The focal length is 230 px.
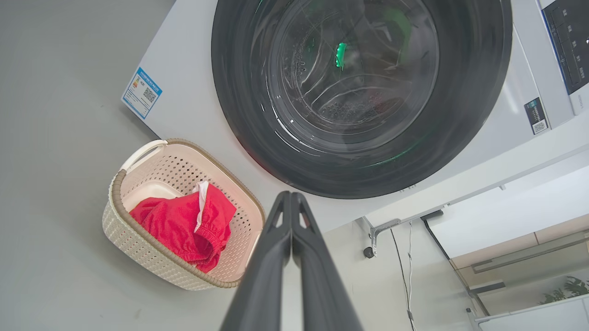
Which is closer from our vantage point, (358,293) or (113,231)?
(113,231)

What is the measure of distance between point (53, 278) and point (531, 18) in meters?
0.727

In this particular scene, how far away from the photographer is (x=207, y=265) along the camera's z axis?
440 mm

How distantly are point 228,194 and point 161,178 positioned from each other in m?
0.142

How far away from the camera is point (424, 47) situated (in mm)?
338

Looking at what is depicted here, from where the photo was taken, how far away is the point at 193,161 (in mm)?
453

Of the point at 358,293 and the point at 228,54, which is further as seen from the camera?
the point at 358,293

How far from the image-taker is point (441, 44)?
32.4 centimetres

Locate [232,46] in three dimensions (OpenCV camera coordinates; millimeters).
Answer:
(-105, -215, 366)

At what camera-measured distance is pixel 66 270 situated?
28.9 cm

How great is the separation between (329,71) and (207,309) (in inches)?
20.26

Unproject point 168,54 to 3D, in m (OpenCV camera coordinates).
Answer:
(-0.246, -0.236, 0.423)

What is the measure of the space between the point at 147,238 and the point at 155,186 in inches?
7.43

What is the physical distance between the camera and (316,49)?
1.270 feet

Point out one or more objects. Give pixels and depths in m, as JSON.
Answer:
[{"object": "washing machine", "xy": [184, 92], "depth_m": 0.454}, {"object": "red clothes", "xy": [184, 225], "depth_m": 0.410}, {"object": "basket", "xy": [138, 248], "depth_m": 0.330}]

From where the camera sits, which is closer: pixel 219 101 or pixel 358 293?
pixel 219 101

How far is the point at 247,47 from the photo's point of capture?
0.364m

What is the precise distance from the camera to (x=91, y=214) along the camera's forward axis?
335 millimetres
